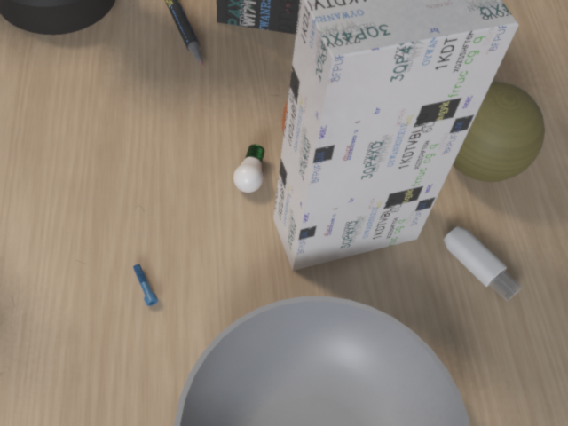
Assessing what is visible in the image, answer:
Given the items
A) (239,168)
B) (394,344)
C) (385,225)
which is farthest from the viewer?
(239,168)

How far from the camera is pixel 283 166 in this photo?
40.1cm

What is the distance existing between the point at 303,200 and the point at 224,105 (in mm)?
159

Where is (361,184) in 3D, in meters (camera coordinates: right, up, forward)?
(0.042, 0.015, 0.376)

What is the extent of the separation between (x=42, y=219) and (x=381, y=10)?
0.26m

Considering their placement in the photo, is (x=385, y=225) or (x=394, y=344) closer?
(x=394, y=344)

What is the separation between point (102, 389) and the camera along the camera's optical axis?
1.286ft

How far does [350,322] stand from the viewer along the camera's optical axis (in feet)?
1.29

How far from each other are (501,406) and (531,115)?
0.18 metres

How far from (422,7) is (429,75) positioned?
0.03 meters

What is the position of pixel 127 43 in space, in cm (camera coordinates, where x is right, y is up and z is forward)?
(-11.9, 12.9, 53.3)

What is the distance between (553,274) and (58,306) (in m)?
0.31

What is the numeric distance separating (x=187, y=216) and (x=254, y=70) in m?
0.14

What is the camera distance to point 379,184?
382mm

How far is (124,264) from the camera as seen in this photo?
43.4 centimetres

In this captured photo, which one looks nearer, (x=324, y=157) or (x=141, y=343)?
(x=324, y=157)

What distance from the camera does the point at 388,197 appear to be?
39.8cm

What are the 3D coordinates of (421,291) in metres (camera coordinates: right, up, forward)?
(0.086, -0.049, 0.440)

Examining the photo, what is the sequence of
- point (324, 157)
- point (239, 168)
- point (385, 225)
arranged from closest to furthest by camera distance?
point (324, 157) < point (385, 225) < point (239, 168)

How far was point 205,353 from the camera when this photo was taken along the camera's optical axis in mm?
365

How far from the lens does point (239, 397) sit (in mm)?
385

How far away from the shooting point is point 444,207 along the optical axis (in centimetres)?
47.6
